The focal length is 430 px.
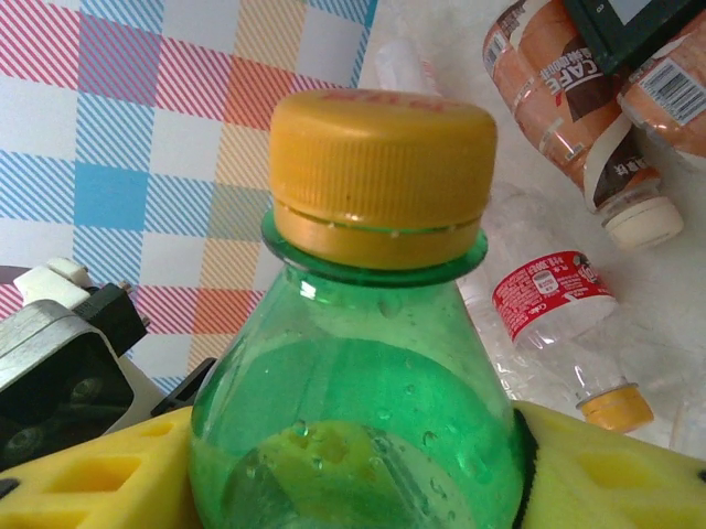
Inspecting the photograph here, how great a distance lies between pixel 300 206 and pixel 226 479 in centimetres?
4.4

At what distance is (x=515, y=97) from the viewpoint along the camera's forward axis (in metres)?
0.27

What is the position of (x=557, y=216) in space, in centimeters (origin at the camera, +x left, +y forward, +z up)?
(-14.1, 29.0, 3.3)

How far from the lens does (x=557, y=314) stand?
22.9 centimetres

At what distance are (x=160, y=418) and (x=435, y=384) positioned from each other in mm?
54

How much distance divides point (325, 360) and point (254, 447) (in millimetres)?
18

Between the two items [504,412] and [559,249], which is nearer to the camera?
[504,412]

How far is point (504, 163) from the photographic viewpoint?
34.4cm

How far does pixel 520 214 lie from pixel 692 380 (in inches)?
4.88

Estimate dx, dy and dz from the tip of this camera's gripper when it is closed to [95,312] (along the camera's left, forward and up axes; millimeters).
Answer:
(76, 35, 21)

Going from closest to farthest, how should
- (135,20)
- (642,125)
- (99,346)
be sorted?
(99,346), (642,125), (135,20)

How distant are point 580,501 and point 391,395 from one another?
0.103 feet

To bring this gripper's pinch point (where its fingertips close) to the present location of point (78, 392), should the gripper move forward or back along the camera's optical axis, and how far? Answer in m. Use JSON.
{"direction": "forward", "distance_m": 0.033}

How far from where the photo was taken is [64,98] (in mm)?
519

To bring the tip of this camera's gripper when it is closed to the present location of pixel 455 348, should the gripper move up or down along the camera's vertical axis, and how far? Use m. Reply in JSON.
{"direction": "up", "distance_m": 0.022}

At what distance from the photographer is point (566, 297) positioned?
230 millimetres

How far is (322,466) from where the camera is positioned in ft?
0.21

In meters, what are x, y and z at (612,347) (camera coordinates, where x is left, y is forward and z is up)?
(-0.158, 0.256, -0.049)

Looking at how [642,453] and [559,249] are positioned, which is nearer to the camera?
[642,453]

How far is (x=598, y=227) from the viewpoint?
0.27 meters

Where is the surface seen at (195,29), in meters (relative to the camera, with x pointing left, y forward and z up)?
(0.192, 0.543, 0.299)

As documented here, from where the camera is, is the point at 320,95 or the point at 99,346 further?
the point at 99,346

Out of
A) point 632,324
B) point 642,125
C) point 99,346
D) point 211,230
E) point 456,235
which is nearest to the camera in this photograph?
point 456,235

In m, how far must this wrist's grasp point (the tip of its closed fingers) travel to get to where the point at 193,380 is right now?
0.11

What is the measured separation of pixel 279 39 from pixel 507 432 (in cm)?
62.4

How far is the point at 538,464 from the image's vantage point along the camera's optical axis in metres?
0.07

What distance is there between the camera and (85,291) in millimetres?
134
